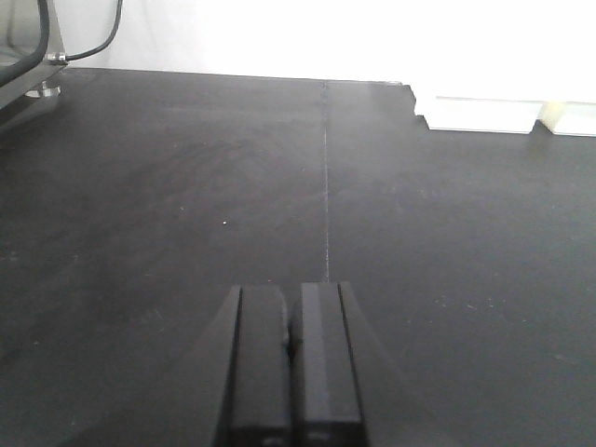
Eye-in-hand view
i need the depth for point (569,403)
Estimated at 10.6in.

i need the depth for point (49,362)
Estimated at 11.1in.

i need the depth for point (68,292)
Estimated at 13.0in.

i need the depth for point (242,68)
Estimated at 31.1in.

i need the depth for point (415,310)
Estimated at 12.9in.

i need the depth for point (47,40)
Estimated at 24.6in.

